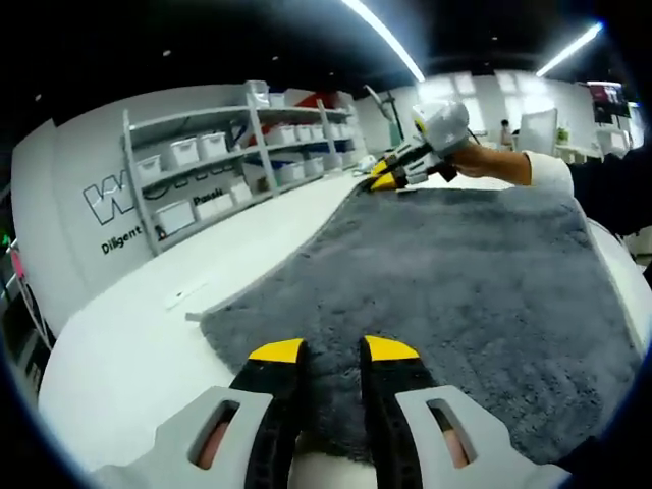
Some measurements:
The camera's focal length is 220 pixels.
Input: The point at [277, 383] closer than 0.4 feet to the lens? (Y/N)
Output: Y
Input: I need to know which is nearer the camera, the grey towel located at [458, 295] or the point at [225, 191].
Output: the grey towel located at [458, 295]
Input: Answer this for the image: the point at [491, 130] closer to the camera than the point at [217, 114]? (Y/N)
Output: N
